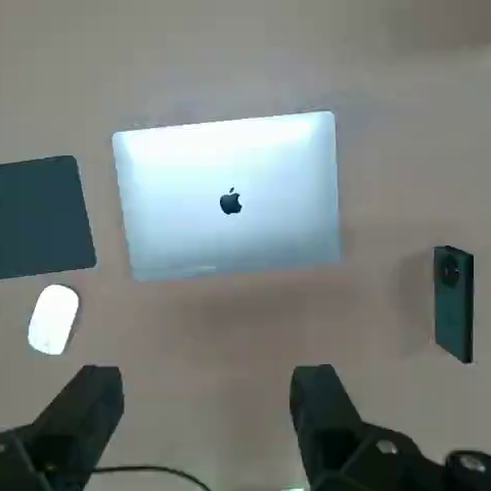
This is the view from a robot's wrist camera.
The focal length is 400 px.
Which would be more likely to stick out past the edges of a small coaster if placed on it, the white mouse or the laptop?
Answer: the laptop
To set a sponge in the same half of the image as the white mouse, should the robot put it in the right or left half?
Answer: left
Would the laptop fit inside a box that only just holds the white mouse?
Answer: no
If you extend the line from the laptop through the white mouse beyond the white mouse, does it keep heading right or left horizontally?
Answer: left
